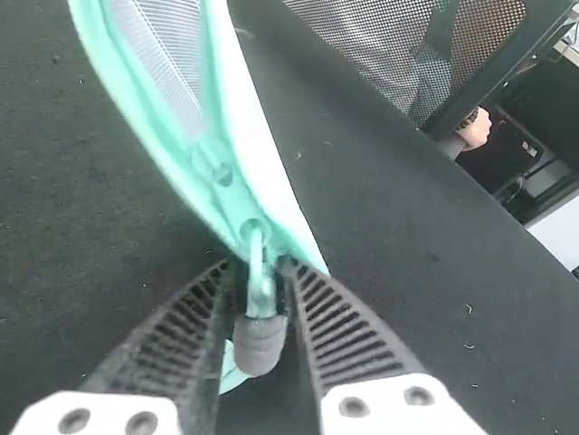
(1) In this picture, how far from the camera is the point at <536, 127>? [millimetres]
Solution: 1493 mm or so.
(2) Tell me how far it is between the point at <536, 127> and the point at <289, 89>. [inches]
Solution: approx 55.6 in
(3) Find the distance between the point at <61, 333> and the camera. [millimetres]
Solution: 208 mm, roughly.
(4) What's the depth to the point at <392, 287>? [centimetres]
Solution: Looks like 31.7 cm.
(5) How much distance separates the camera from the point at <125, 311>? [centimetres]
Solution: Close to 22.7 cm.
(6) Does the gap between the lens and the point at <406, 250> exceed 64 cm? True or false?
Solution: False
